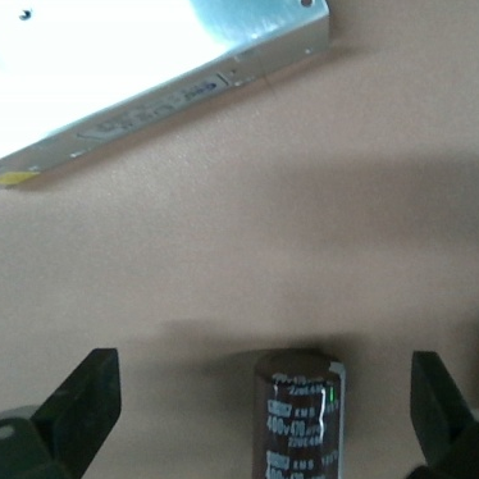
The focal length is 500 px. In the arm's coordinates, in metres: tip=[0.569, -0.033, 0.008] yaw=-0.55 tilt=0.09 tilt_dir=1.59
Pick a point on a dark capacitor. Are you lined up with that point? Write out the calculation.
Dark capacitor: at (299, 422)
Going straight down, the gripper lands at: (264, 377)
Error right in the image ≈ 0.012 m
Error up in the image ≈ -0.008 m
Image right, in the arm's axes = (cos(yaw), sin(yaw)) = (cos(-0.55), sin(-0.55)) = (0.853, -0.523)
Image up, in the arm's axes = (-sin(yaw), cos(yaw)) = (0.523, 0.853)
Move = error right × image right + error up × image up = 0.012 × (0.853, -0.523) + (-0.008) × (0.523, 0.853) = (0.006, -0.013) m
Target = tip + move = (0.569, -0.033) + (0.006, -0.013) = (0.575, -0.046) m
Distance to move = √(0.006² + (-0.013)²) = 0.014 m
Lined up (within 0.02 m)? 0.014 < 0.02, so yes
